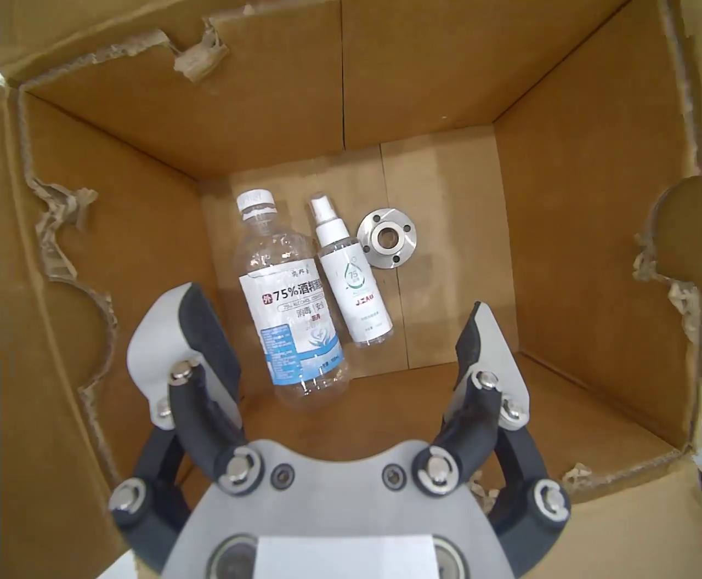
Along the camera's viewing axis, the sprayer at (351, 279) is 8.6 in out.
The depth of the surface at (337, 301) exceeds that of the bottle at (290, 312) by 1.3 in.
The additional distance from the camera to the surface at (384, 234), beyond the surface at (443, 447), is 7.0 in.
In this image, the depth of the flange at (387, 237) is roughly 9.6 in.
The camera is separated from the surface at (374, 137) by 9.1 in.
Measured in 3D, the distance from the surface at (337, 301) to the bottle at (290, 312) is 1.9 in.
